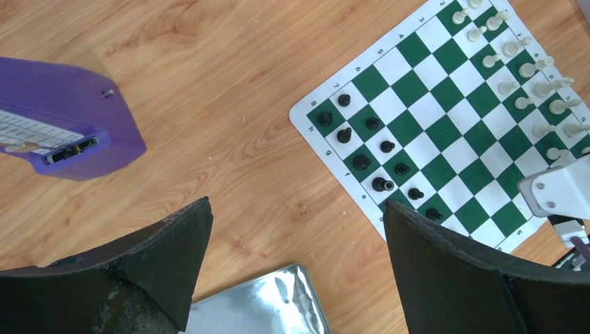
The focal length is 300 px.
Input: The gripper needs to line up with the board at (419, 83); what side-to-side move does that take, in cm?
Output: My estimate is 15.8 cm to the right.
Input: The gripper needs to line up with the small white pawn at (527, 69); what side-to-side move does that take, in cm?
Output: My estimate is 30.8 cm to the right.
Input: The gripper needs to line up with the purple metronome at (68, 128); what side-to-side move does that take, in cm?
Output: My estimate is 21.1 cm to the left.
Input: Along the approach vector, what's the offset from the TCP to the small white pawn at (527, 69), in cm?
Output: About 27.9 cm, forward only.
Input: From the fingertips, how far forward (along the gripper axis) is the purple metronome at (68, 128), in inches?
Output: 4.7 in more.
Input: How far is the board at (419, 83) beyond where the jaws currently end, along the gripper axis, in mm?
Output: Still 258 mm.
